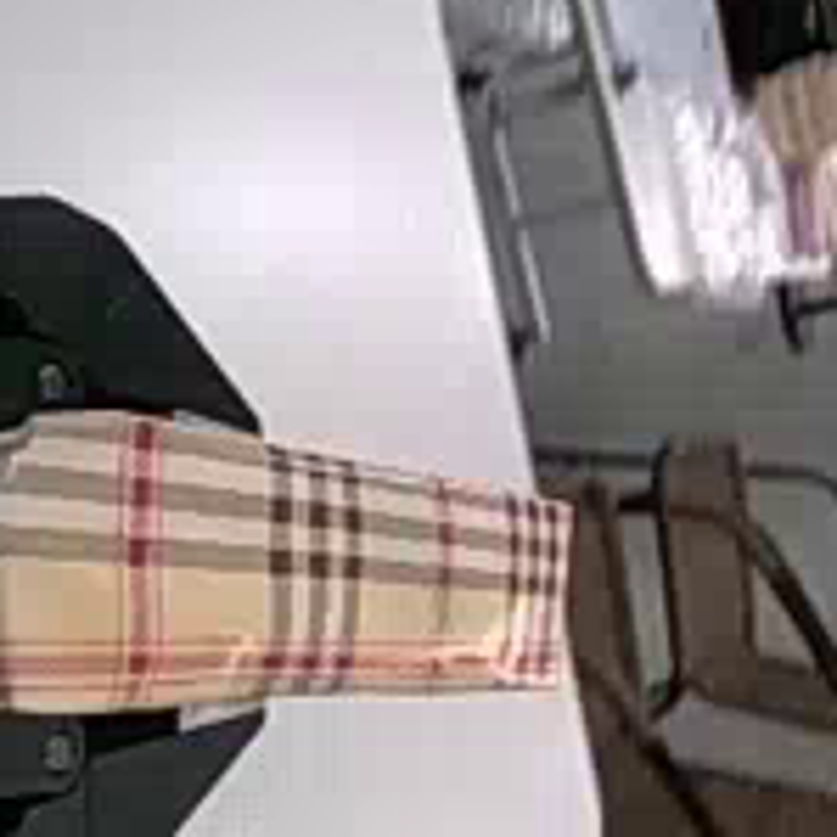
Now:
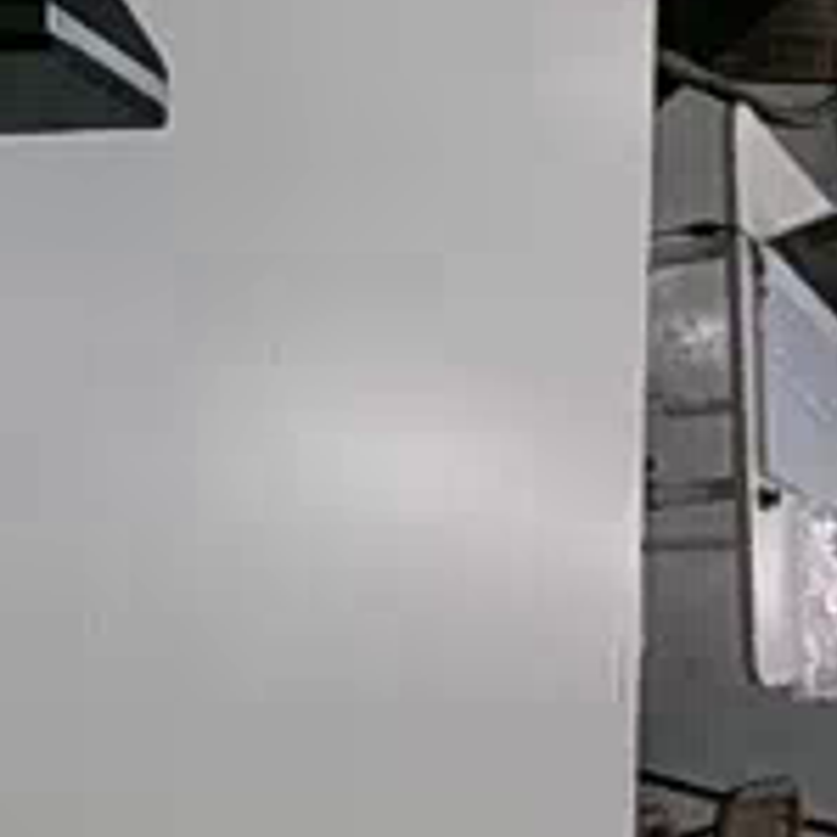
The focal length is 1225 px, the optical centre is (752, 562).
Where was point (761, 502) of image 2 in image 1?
[616, 85]
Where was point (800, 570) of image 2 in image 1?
[678, 162]
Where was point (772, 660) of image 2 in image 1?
[664, 259]
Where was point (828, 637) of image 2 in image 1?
[722, 234]
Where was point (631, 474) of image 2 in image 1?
out of view
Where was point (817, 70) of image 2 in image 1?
out of view
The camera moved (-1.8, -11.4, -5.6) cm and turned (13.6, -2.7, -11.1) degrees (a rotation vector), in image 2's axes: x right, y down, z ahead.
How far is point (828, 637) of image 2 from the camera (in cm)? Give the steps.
Match in image 1: (722, 234)
Lens distortion: small
With the camera's turn undone = (722, 234) rotated by (-13.6, 2.7, 11.1) degrees = (814, 536)
Parallax in y = 536 - 637 = -101 px
Pixels from centre = 536 - 562 = -26 px
Depth = (focal length * move down - pixels from centre * move ahead) / parallax = (1225 * (-11.4) - (-26) * (-5.6)) / (-101) = (-13965 - 145.6) / (-101) = -14110.6 / (-101) = 139.7 cm
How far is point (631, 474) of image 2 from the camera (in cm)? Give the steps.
Match in image 1: out of view, so can't triangulate
Estimated depth ~ 67.8 cm
